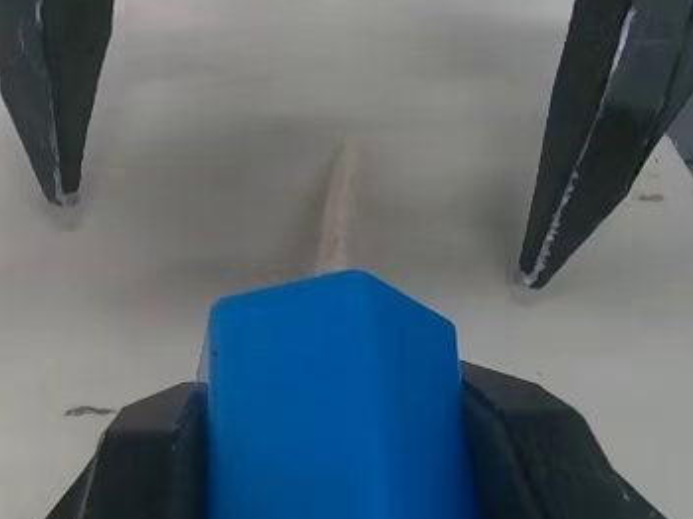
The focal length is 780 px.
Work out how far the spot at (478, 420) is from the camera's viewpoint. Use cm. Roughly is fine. I'd say 8 cm.
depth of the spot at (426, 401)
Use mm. Close to 82 mm.
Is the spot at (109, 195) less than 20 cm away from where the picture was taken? yes
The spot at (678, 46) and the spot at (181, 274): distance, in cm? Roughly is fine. Just about 8 cm.
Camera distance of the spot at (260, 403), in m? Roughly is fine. Around 0.08 m.
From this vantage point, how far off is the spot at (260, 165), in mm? The camera is 138 mm from the spot at (260, 165).
